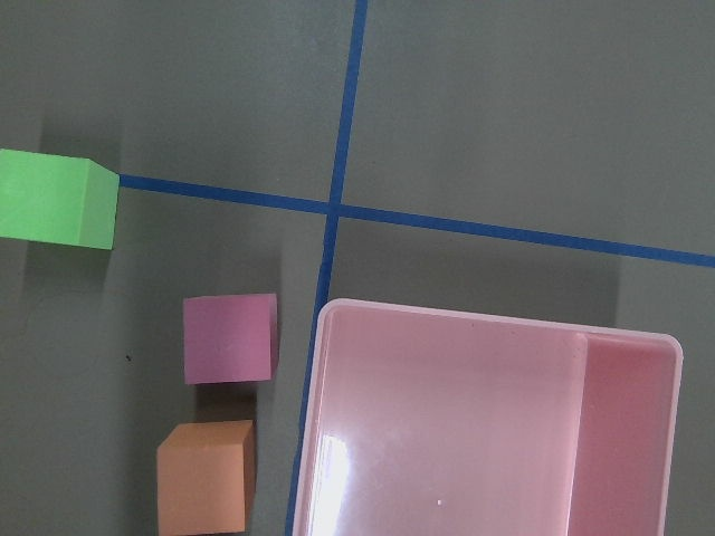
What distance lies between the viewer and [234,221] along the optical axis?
42.3 cm

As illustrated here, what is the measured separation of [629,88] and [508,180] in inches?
5.37

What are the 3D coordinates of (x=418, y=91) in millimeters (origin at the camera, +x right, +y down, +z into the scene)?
(51, -148, 436)

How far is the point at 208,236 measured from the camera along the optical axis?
421 millimetres

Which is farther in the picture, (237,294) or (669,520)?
(669,520)

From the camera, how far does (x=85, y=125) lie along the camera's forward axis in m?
0.41

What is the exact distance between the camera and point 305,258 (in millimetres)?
427

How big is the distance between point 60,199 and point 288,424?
24.1 cm

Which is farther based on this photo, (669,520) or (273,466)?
(669,520)

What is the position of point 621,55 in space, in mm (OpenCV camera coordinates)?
(231, -185, 450)

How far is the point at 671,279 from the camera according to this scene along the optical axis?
0.45 m

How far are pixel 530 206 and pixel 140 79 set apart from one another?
340 millimetres

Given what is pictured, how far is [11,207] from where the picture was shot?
352 millimetres

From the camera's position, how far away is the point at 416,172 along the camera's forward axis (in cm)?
43.5

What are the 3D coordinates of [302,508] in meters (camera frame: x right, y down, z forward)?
(-0.036, 0.158, 0.336)

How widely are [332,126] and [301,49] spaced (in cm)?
6.9

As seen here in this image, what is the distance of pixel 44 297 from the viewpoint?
41.0cm

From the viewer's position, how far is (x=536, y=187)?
0.44m

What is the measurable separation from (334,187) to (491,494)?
291mm

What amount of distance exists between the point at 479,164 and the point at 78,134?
330 mm
